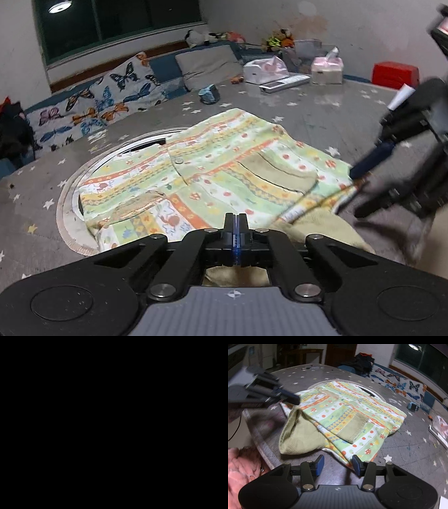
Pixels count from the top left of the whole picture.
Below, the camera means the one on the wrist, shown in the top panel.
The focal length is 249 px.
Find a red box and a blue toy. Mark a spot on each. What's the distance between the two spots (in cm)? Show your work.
Red box: pixel (393, 73), depth ≈ 125.0 cm
Blue toy: pixel (209, 94), depth ≈ 59.4 cm
Gap across the image ≈ 111.6 cm
Depth gap = 125.0 − 59.4 = 65.6 cm
Total distance = √(gap across the image² + depth gap²) = √(111.6² + 65.6²) = 129.5 cm
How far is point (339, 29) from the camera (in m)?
1.736
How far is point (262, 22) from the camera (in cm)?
231.5
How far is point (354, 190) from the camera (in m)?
0.244
